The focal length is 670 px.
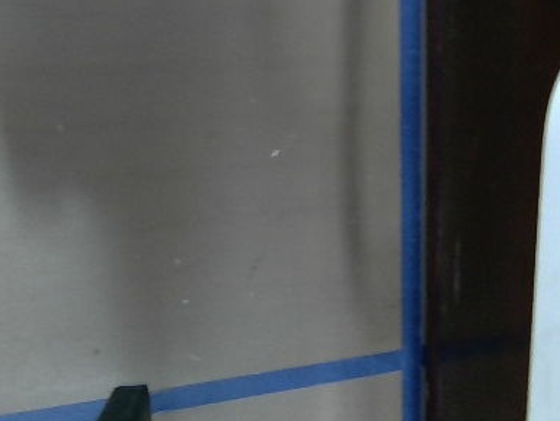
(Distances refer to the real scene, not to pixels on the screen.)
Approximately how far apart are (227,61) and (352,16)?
53mm

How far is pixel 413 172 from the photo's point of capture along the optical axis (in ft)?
0.926

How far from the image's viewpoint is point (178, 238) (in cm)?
26.1

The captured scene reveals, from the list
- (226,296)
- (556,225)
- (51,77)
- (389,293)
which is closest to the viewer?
(556,225)

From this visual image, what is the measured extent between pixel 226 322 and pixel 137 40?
115mm

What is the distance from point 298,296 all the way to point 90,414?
0.093 meters

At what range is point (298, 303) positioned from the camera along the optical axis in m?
0.281

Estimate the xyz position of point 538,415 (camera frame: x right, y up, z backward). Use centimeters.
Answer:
(5.4, -4.3, -14.1)

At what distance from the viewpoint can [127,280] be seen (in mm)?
259

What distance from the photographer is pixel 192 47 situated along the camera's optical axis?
0.248 meters

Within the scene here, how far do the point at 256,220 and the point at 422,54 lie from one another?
95mm

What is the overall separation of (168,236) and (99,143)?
0.044m

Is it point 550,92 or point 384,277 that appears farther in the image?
point 384,277

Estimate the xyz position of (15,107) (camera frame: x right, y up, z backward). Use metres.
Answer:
(-0.092, 0.036, -0.235)

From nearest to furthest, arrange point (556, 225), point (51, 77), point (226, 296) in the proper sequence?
point (556, 225), point (51, 77), point (226, 296)

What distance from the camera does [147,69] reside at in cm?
24.5

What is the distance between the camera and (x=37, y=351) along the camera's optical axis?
0.255m

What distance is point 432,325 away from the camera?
297 mm

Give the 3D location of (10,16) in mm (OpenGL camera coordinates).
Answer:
(-92, 66, -229)

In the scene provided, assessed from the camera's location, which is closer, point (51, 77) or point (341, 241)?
point (51, 77)

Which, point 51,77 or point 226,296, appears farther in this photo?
point 226,296

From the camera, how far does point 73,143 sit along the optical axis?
24.3 cm

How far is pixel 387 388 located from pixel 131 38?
0.600ft
